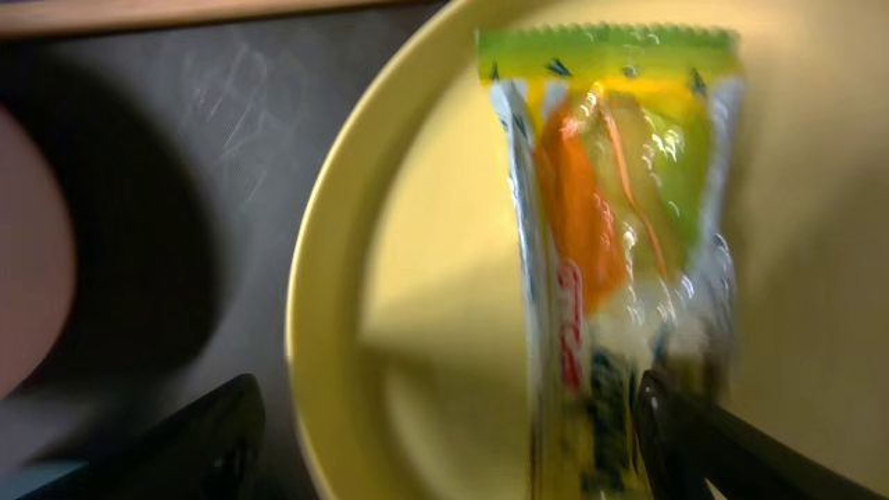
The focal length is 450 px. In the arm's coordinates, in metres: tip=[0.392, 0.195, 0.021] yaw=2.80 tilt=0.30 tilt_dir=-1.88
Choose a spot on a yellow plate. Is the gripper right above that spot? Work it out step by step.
Yellow plate: at (406, 338)
Spot straight below the gripper: (441, 362)
Error right in the picture ≈ -0.009 m
Error up in the picture ≈ 0.006 m
Picture right, in the arm's axes = (cos(yaw), sin(yaw)) = (cos(2.80), sin(2.80)) = (-0.942, 0.335)
Picture up, in the arm's axes = (-sin(yaw), cos(yaw)) = (-0.335, -0.942)
Move = error right × picture right + error up × picture up = -0.009 × (-0.942, 0.335) + 0.006 × (-0.335, -0.942) = (0.006, -0.009) m
Goal = tip + move = (0.392, 0.195) + (0.006, -0.009) = (0.398, 0.186) m
Distance to move = √(0.006² + (-0.009)²) = 0.011 m
Lined up (within 0.02 m)? 0.011 < 0.02, so yes
